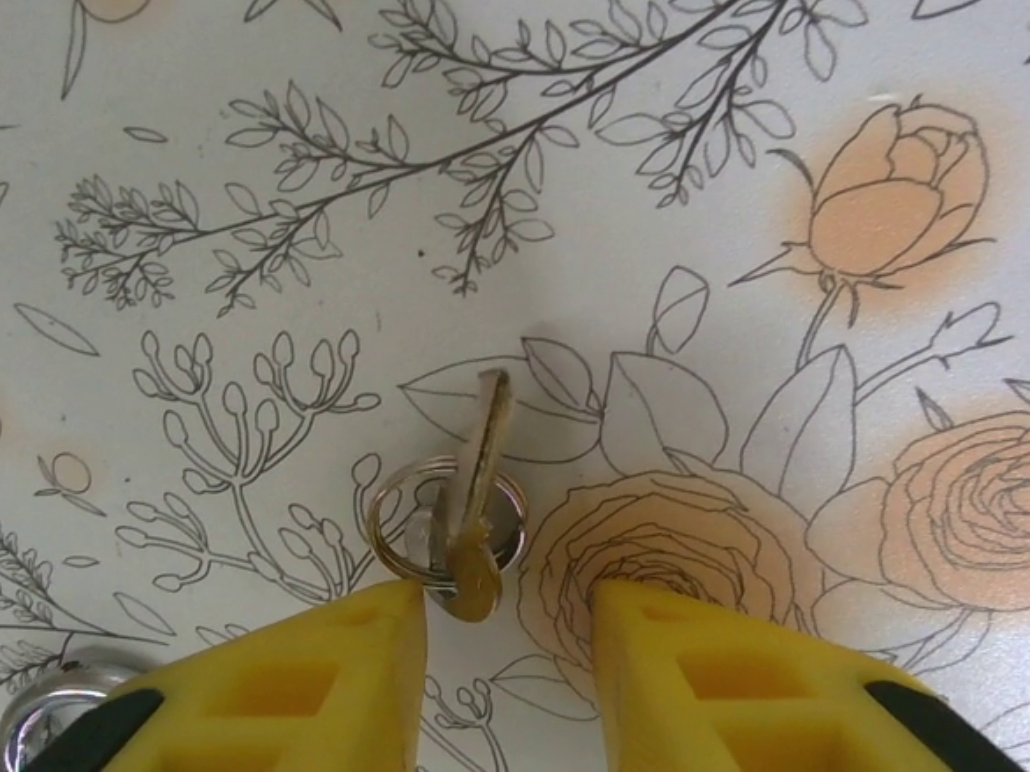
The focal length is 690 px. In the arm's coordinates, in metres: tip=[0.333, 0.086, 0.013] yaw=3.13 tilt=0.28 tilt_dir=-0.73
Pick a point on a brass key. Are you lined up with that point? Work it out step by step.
Brass key: pixel (475, 491)
Where the gripper would land: (512, 602)
Gap right in the picture ~ -0.003 m
Gap up in the picture ~ 0.018 m
Picture right, in the arm's axes = (cos(yaw), sin(yaw)) = (cos(3.13), sin(3.13)) = (-1.000, 0.012)
Picture up, in the arm's axes = (-sin(yaw), cos(yaw)) = (-0.012, -1.000)
Move = gap right * picture right + gap up * picture up = -0.003 * (-1.000, 0.012) + 0.018 * (-0.012, -1.000) = (0.003, -0.018) m
Target = tip + move = (0.333, 0.086) + (0.003, -0.018) = (0.336, 0.068) m
Length of the move = sqrt(0.003**2 + (-0.018)**2) = 0.018 m
Lined up (within 0.02 m)? 0.018 < 0.02, so yes
